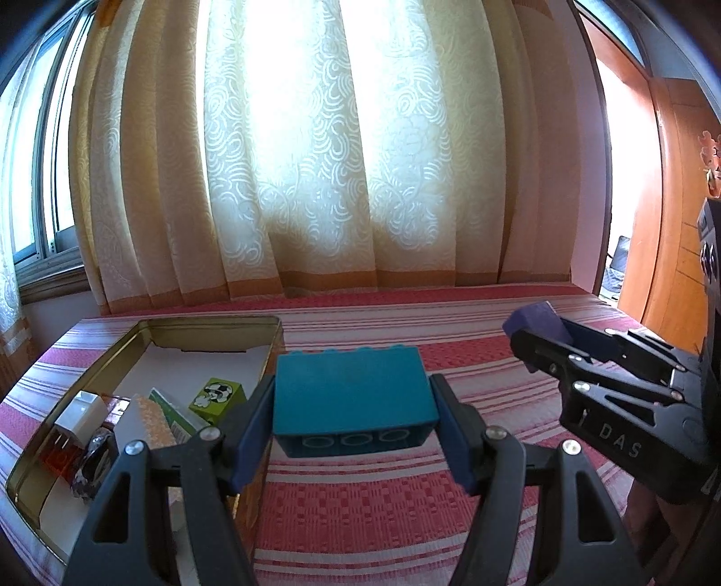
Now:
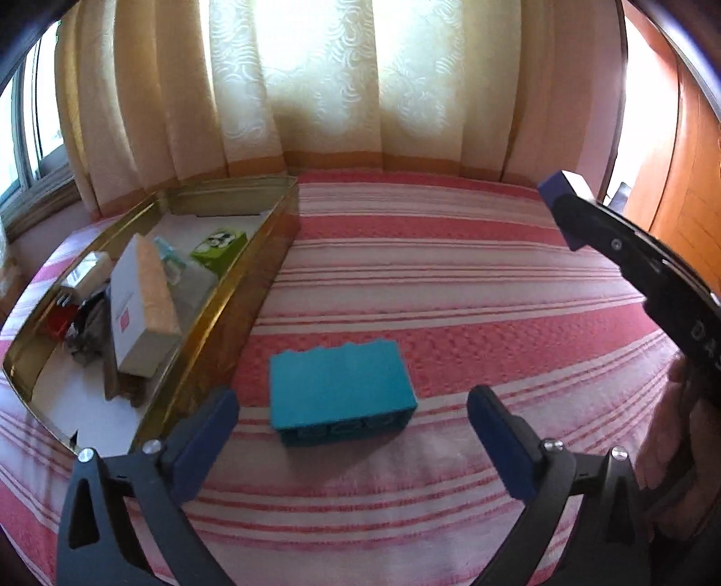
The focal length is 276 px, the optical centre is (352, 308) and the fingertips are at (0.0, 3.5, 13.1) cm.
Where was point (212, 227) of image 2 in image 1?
[202, 369]
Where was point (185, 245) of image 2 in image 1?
[180, 392]
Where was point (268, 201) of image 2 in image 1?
[254, 340]
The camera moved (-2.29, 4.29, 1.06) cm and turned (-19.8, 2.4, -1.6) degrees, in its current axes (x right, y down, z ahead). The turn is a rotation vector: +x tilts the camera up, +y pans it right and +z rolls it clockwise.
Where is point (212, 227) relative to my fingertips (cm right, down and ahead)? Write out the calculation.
In image 1: (202, 369)
Lens distortion: too large to triangulate
Depth ≈ 26.7 cm
Right of the camera ≈ -15.5 cm
Down from the camera ≈ -8.9 cm
Offset = (right, down, depth) - fingertips = (-15.5, -8.9, 26.7) - (0.0, 3.5, 13.1) = (-15.5, -12.4, 13.6) cm
Would the fingertips close on that exact spot? no
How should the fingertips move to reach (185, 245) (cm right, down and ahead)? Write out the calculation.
In image 1: (180, 392)
Lens distortion: too large to triangulate
Depth ≈ 24.1 cm
Right of the camera ≈ -17.2 cm
Down from the camera ≈ -6.5 cm
Offset = (right, down, depth) - fingertips = (-17.2, -6.5, 24.1) - (0.0, 3.5, 13.1) = (-17.2, -10.0, 11.0) cm
Would the fingertips close on that exact spot? no
